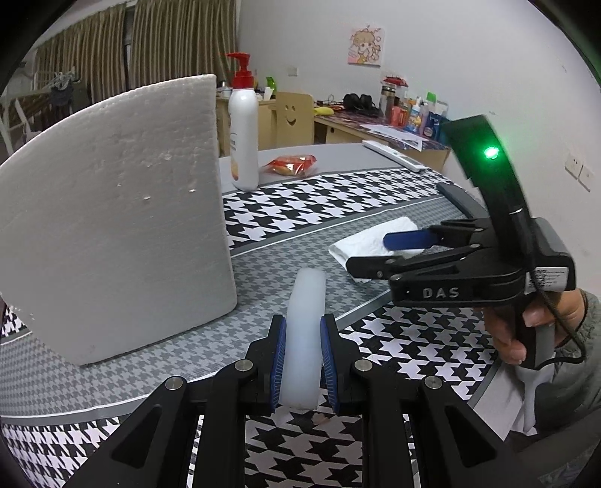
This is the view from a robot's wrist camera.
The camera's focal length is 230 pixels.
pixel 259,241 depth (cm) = 23.7
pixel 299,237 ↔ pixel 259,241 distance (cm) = 4.3
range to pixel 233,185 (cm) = 32.5
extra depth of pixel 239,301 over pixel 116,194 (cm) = 11.0
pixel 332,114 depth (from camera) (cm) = 96.6
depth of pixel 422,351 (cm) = 15.8
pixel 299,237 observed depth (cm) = 24.7
